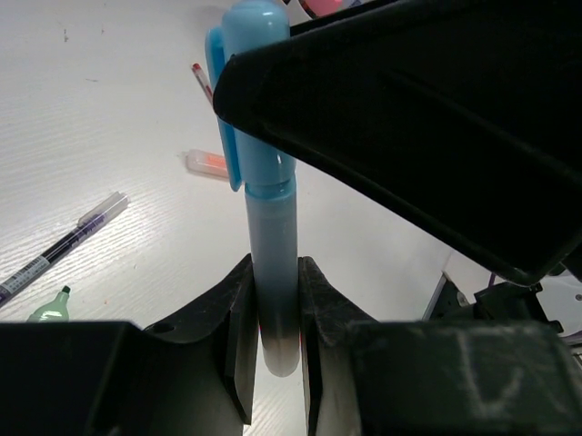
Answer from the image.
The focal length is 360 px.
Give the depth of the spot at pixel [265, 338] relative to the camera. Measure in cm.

~10 cm.

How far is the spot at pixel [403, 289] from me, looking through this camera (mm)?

~512 mm.

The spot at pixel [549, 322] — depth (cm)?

~38 cm.

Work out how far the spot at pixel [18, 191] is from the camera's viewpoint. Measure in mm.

~267 mm.

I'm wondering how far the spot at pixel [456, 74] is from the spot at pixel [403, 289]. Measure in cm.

~48 cm.

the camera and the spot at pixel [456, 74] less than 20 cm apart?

Yes.

